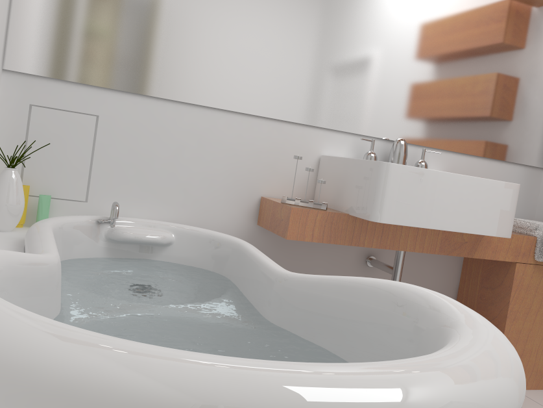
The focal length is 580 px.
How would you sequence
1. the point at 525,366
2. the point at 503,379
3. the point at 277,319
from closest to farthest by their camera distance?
the point at 503,379
the point at 277,319
the point at 525,366

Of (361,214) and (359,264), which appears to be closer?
(361,214)

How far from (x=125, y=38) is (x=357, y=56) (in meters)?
0.99

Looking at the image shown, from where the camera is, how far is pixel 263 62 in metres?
2.39

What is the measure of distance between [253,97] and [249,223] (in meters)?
0.53

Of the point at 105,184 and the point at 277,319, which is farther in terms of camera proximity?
the point at 105,184

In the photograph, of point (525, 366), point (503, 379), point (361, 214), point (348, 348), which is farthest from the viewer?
point (525, 366)

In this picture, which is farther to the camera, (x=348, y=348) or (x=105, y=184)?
(x=105, y=184)

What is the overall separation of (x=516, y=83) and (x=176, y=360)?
271 cm

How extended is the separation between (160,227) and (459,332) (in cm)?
150

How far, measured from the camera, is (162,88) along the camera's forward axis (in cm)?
226

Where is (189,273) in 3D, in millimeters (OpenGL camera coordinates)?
(-290, -243, -2043)

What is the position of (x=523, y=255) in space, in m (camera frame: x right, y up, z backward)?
(1.12, -0.23, -2.53)

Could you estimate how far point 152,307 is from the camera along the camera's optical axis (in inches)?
62.0

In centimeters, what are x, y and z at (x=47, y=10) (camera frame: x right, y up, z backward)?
(-81, 70, -210)

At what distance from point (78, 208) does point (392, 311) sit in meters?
1.42

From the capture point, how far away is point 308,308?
1463 mm

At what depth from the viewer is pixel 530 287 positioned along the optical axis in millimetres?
2565

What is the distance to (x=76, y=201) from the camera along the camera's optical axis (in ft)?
7.28

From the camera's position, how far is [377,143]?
2620 millimetres

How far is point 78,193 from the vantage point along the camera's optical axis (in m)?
2.22

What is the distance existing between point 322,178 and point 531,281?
3.48ft

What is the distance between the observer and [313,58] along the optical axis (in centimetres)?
246
